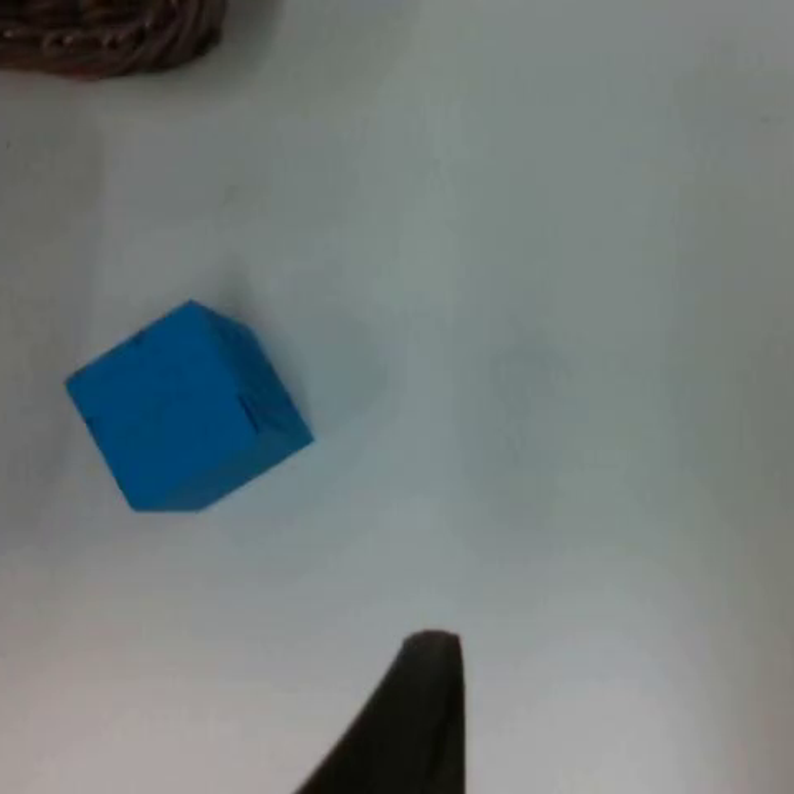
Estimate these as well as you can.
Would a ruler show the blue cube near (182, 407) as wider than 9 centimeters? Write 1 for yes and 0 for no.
0
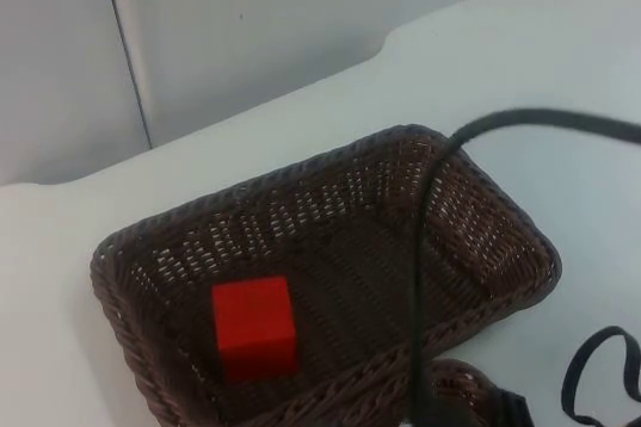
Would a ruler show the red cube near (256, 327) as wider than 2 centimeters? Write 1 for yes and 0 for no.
1
